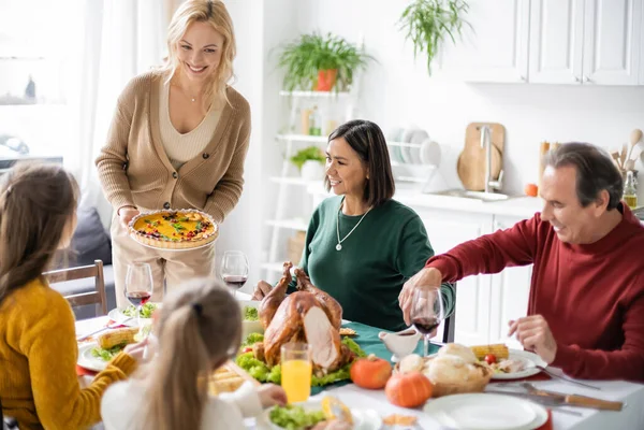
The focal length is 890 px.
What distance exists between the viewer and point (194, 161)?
3.18 meters

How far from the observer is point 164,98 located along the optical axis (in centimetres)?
316

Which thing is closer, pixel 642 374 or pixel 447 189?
pixel 642 374

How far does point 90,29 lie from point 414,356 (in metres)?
3.42

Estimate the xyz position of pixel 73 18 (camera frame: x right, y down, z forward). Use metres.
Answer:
(-1.34, -1.06, 4.82)

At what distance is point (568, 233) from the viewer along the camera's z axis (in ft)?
7.18

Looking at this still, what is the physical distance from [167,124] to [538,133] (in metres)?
2.13

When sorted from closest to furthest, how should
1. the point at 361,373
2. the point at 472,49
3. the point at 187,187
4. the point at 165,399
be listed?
1. the point at 165,399
2. the point at 361,373
3. the point at 187,187
4. the point at 472,49

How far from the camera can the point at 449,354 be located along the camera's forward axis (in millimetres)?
1999

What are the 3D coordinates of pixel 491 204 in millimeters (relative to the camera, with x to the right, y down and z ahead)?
(796, -48, 4215)

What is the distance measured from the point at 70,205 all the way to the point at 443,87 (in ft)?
10.4

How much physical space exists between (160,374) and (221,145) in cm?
182

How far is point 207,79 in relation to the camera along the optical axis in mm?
3182

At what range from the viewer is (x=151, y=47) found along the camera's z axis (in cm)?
502

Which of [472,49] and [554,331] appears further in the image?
[472,49]

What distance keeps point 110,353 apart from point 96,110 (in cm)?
287

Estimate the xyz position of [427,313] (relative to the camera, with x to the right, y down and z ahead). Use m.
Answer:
(0.24, 0.22, 2.01)

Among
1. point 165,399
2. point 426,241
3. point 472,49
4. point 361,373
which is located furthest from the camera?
point 472,49

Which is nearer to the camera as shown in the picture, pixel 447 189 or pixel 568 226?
pixel 568 226

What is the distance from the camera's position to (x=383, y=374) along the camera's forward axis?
198 centimetres

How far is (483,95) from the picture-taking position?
15.4ft

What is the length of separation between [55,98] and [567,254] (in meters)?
3.39

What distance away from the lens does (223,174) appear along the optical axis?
3.32 m
